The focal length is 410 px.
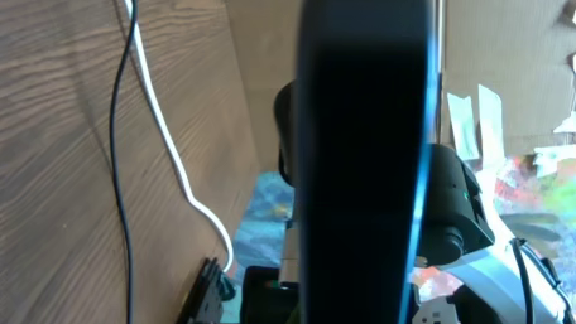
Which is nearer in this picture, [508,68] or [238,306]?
[238,306]

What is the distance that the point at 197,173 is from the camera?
0.669 m

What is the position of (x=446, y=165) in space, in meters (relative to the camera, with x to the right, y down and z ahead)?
(0.114, 0.003, 0.284)

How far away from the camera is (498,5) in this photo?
2.566 feet

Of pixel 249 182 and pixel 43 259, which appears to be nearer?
pixel 43 259

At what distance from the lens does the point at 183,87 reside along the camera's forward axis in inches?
25.46

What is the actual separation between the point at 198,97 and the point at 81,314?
1.288 feet

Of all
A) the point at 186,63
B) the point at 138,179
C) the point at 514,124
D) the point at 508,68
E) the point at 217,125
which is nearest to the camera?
the point at 138,179

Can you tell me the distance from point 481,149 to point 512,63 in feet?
0.671

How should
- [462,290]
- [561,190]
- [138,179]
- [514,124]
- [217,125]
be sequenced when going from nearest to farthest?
[462,290], [138,179], [217,125], [514,124], [561,190]

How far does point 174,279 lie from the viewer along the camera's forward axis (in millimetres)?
566

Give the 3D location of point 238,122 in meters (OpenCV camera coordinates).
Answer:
(-0.102, -0.082, 0.883)

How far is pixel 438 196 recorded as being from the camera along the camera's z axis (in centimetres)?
26.5

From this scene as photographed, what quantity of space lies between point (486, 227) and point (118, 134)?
0.390 meters

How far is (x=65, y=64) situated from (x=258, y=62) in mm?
557

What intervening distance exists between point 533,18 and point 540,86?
14.9 cm

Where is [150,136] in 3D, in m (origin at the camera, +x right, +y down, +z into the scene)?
(-0.171, -0.031, 0.540)

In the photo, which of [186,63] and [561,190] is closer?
[186,63]

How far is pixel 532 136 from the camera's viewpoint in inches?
35.53

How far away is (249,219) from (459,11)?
69.7cm

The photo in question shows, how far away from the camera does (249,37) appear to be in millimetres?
904

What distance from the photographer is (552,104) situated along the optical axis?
2.825 feet

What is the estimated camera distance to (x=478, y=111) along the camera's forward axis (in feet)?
2.896
